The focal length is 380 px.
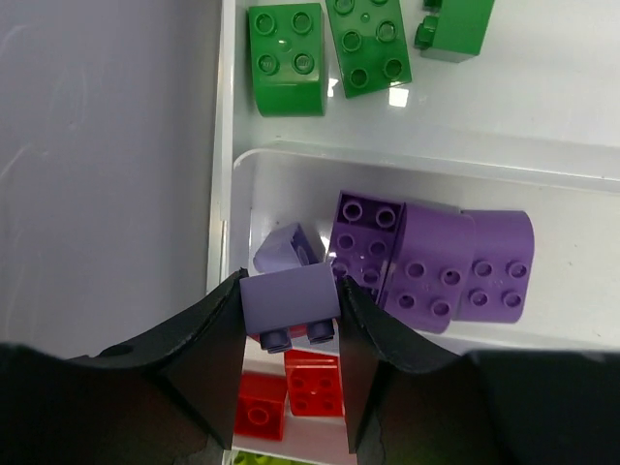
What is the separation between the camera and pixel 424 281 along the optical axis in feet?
0.564

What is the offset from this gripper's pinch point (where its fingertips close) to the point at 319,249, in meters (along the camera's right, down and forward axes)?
(0.012, -0.010, 0.064)

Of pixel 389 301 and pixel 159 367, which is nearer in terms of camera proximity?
pixel 159 367

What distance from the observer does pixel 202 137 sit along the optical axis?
20.8 centimetres

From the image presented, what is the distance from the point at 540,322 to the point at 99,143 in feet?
0.771

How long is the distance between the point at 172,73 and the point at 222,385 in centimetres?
14.2

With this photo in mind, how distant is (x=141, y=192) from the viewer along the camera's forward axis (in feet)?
0.553

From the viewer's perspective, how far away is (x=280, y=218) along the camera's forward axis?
0.691 feet

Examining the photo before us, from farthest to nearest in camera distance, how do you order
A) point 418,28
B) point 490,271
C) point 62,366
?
point 490,271
point 418,28
point 62,366

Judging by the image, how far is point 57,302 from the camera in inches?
5.15

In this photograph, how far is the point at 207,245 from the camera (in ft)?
0.743

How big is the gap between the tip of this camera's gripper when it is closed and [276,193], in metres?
0.071

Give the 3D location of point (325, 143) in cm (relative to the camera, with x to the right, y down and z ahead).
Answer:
(0.9, -4.7, 19.7)

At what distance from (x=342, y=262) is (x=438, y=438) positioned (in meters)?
0.149

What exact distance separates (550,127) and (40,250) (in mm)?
219

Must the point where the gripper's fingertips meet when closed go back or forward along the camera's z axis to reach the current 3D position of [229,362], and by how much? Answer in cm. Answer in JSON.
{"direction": "back", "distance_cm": 3.9}

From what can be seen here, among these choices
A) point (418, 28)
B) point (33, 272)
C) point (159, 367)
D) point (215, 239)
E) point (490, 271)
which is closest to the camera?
point (159, 367)

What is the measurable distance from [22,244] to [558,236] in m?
0.231

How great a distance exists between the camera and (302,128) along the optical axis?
19.6 cm

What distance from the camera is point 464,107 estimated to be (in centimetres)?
18.3

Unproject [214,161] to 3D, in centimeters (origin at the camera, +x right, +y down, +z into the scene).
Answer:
(-5.2, -4.0, 20.8)

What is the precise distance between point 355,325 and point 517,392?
0.065m

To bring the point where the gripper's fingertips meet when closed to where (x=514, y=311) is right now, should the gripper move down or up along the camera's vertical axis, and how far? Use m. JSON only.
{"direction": "down", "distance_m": 0.021}

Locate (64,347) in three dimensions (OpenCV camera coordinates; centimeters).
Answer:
(-9.0, 4.1, 13.8)

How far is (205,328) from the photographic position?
3.54 inches

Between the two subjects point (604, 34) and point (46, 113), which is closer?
point (46, 113)
